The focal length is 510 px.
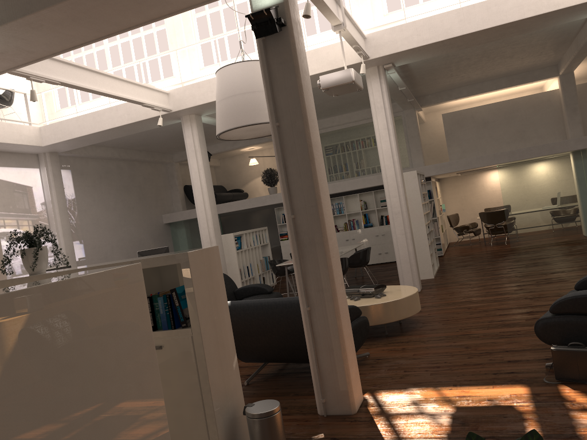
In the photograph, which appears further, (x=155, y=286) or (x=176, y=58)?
(x=176, y=58)

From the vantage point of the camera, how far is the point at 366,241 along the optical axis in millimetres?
17371

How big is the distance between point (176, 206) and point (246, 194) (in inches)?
150

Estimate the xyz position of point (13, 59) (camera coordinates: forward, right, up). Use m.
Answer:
(7.41, -4.08, 2.34)

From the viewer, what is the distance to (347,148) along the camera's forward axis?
18.0m

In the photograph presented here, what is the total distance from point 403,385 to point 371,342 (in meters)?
1.96

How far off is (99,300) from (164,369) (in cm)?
141

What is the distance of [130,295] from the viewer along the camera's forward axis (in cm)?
350

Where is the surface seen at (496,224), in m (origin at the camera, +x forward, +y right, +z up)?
(16.90, 6.76, -0.14)

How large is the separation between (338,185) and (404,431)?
1295cm

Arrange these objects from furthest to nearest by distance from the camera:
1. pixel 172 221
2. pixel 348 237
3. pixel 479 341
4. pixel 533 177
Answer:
pixel 172 221 → pixel 348 237 → pixel 533 177 → pixel 479 341

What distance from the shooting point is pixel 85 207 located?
15.8 metres

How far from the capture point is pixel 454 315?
334 inches

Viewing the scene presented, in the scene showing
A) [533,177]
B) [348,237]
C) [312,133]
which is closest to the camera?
[312,133]

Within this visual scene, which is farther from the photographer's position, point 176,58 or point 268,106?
point 176,58

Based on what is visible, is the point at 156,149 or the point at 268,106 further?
the point at 156,149

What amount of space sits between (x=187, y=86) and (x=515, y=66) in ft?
31.1

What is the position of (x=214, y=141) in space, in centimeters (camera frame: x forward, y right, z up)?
(1888, -293, 293)

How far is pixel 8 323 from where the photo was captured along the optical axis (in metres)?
2.59

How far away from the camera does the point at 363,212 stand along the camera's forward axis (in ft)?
57.7

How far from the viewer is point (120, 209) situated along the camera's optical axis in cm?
1735

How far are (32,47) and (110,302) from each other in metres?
5.40

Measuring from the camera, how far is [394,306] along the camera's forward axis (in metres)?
7.68
